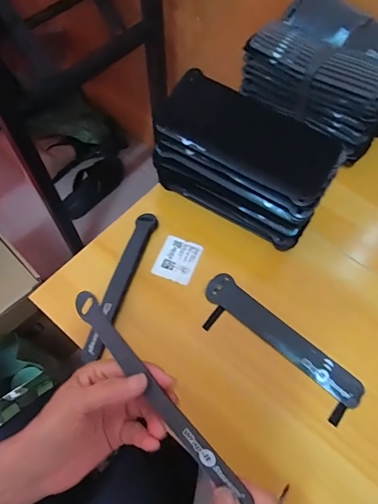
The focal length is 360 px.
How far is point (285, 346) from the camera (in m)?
0.403
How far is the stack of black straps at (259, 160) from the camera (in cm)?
44.1
